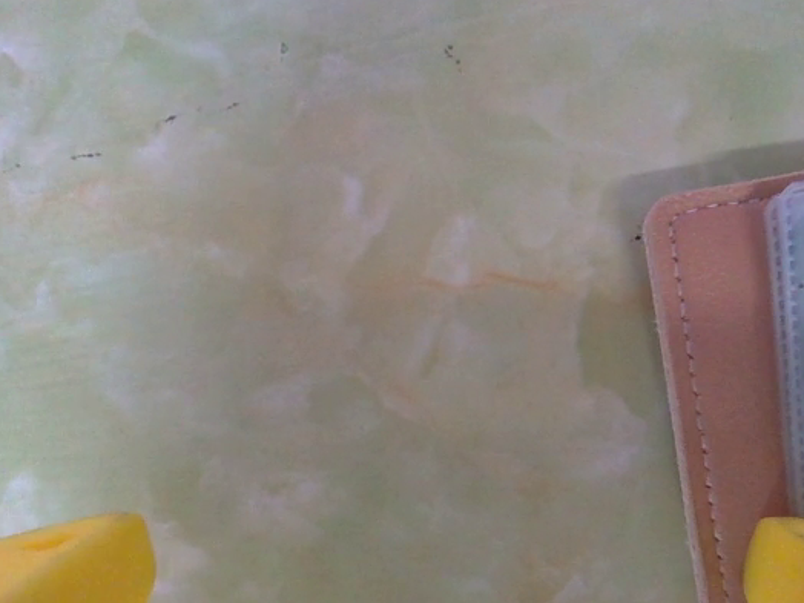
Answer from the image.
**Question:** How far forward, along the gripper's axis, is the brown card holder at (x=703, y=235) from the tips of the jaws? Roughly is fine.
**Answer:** 2 cm

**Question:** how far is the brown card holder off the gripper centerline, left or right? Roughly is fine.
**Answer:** Right 4 cm

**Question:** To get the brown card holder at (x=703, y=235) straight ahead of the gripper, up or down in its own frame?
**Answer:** Up

